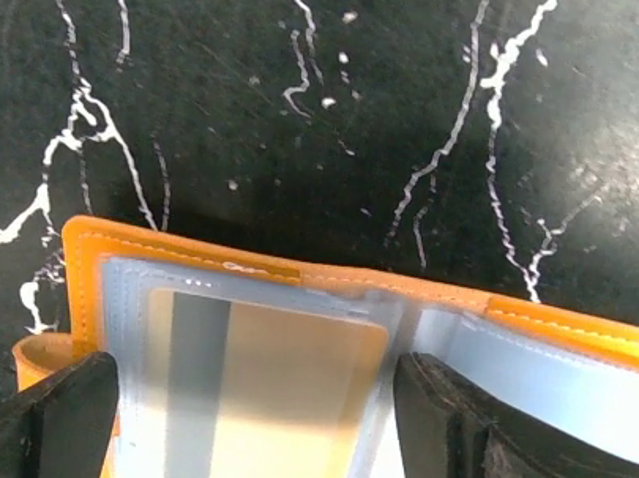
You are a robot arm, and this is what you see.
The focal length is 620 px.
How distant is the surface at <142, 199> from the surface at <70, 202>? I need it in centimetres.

2.1cm

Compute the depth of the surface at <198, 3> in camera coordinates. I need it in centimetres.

12.8cm

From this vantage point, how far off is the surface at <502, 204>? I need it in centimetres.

13.2cm

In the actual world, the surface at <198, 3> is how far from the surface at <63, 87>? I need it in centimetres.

3.8cm

